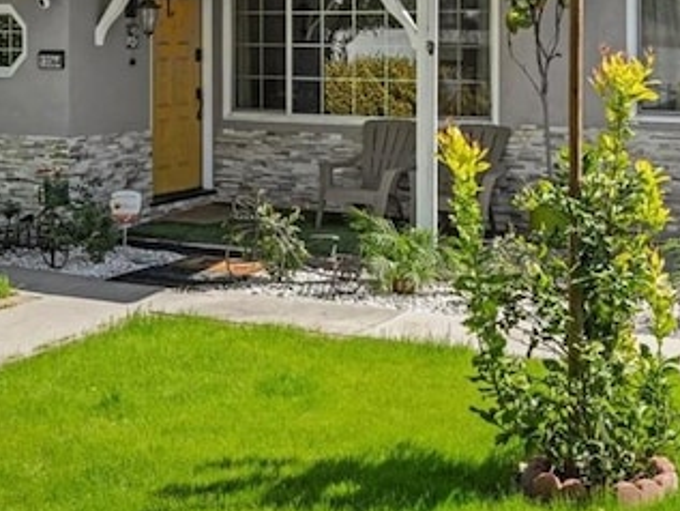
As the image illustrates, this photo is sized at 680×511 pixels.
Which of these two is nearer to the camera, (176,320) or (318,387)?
(318,387)

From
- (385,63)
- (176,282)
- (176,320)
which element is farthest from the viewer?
(385,63)

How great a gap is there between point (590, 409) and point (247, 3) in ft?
34.8

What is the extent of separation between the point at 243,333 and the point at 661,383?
3.97m

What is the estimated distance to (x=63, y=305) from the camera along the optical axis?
1015 centimetres

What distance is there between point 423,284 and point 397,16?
2.61 metres

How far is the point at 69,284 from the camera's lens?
1099 centimetres

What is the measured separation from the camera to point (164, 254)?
12455 mm

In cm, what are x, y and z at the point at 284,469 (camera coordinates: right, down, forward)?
(-27, 104, 609)

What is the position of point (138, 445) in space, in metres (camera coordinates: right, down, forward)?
(-1.05, 0.99, 6.47)

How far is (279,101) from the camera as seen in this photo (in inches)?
594

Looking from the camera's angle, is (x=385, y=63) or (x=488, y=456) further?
(x=385, y=63)

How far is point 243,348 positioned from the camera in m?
8.53

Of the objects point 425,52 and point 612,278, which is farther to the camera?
point 425,52

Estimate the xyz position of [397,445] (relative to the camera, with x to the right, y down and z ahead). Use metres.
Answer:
(0.30, 0.98, 6.43)

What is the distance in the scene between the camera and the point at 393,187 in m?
13.3

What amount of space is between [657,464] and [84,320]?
5.16 m

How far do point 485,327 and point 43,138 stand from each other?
8506mm

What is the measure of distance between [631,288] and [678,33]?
7.49m

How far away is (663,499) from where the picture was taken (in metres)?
5.59

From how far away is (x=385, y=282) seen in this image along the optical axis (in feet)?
34.6

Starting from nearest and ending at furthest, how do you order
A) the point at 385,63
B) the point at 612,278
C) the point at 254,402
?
the point at 612,278
the point at 254,402
the point at 385,63

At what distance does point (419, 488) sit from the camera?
579 centimetres
